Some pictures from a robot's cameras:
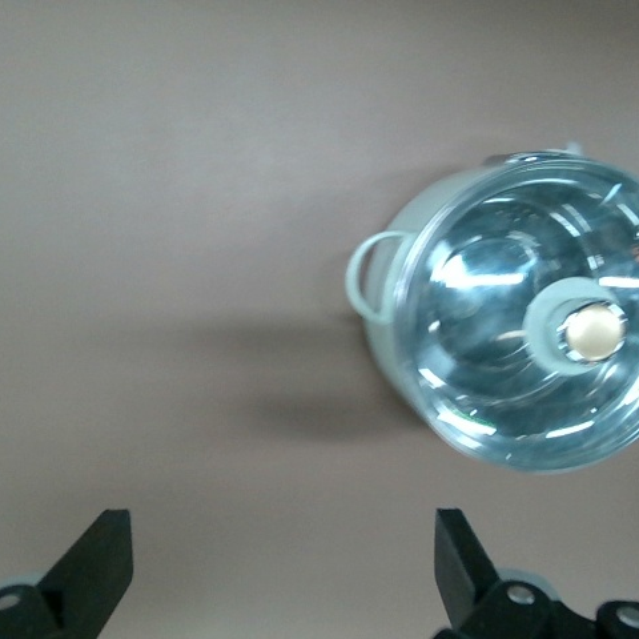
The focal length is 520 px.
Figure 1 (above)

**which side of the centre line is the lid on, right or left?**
Right.

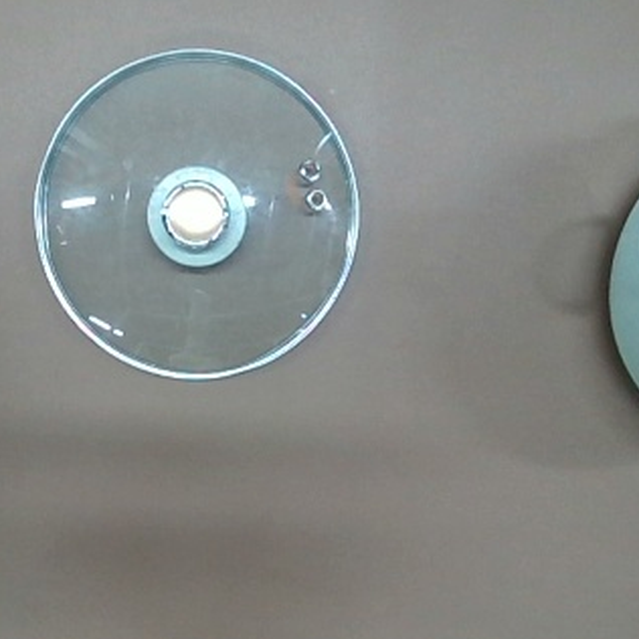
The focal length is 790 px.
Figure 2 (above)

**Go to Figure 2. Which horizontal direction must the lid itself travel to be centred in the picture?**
Right.

